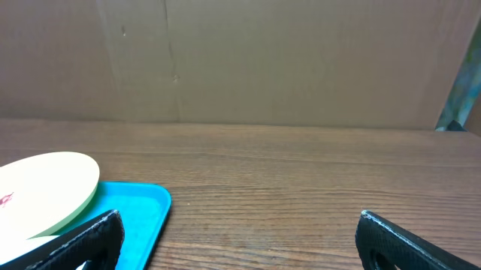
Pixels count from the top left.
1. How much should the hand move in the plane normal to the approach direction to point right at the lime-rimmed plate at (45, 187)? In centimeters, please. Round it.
It's 30 cm to the left and 16 cm down.
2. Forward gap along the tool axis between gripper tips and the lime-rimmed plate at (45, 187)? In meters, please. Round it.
Roughly 0.23 m ahead of the tips.
